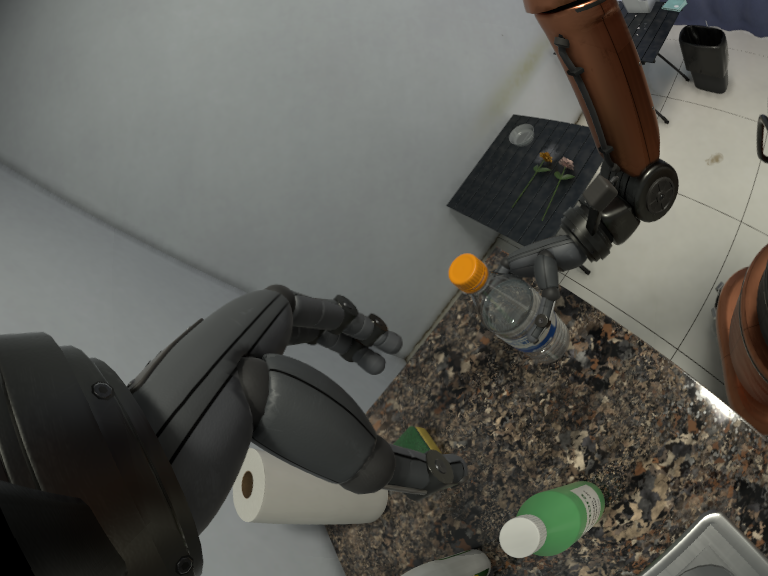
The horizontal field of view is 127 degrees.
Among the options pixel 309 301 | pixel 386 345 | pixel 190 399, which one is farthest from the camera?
pixel 386 345

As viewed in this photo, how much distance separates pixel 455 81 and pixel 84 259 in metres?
1.483

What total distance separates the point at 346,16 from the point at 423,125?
0.539 metres

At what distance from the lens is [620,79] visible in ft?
0.638

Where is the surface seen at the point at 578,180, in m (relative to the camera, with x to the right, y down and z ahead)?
(0.672, -0.372, 1.028)

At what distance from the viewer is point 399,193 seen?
1399 millimetres

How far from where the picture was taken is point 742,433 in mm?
201

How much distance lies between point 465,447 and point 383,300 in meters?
1.185

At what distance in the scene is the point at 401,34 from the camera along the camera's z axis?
1070mm

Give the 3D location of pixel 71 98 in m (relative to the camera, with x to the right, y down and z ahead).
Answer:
(-1.035, -0.628, 0.685)

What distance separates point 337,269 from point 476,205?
63.5 centimetres

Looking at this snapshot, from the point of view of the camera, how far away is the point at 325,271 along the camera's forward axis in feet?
4.675

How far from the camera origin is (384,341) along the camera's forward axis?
16.7cm

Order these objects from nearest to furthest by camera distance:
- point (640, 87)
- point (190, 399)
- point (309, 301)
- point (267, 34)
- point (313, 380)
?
point (190, 399)
point (313, 380)
point (309, 301)
point (640, 87)
point (267, 34)

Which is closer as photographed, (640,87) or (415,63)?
(640,87)

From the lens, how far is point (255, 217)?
119.5 centimetres

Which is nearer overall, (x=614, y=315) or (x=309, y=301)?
(x=309, y=301)

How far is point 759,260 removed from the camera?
46.3 centimetres

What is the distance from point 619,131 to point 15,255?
3.717 ft

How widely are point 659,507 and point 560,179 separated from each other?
107.8 centimetres

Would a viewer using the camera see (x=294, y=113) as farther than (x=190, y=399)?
Yes

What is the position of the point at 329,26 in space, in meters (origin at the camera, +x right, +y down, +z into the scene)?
(-0.191, -0.916, 0.962)

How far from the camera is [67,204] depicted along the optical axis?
2.692 ft
